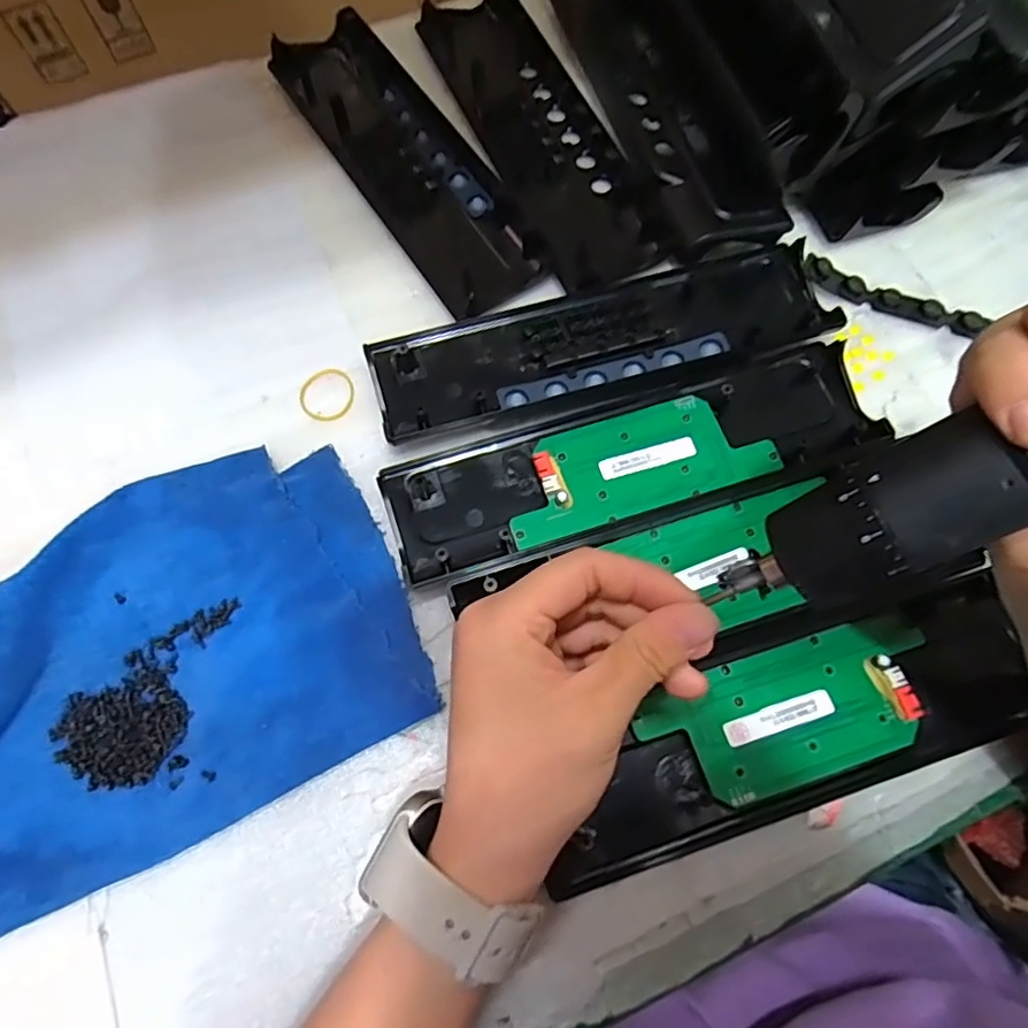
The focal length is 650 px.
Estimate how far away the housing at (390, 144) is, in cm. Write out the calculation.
Edges: (275, 37), (482, 314)
Real size ~ 21.3 cm
Size in the image = sqrt((482 - 275)**2 + (314 - 37)**2) = 346 px
Distance = focal length * real size / size in the image = 650 * 21.3 / 346 = 40.0 cm
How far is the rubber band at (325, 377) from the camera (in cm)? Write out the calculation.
Edges: (298, 395), (355, 395)
Real size ~ 3.0 cm
Size in the image = 355 - 298 = 57 px
Distance = focal length * real size / size in the image = 650 * 3.0 / 57 = 34.2 cm
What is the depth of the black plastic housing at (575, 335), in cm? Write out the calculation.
Edges: (383, 423), (842, 311)
Real size ~ 25.3 cm
Size in the image = sqrt((842 - 383)**2 + (423 - 311)**2) = 472 px
Distance = focal length * real size / size in the image = 650 * 25.3 / 472 = 34.8 cm
